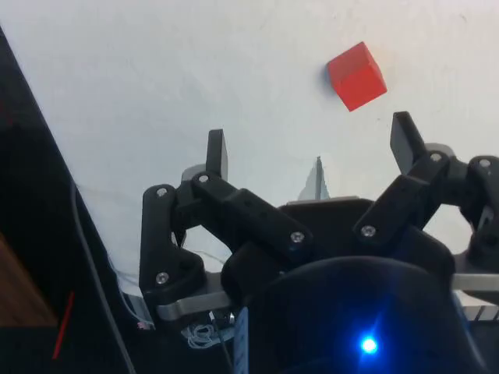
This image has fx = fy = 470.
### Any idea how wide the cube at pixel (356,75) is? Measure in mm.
58 mm, roughly.

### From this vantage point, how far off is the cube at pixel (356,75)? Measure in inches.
Close to 21.5 in.

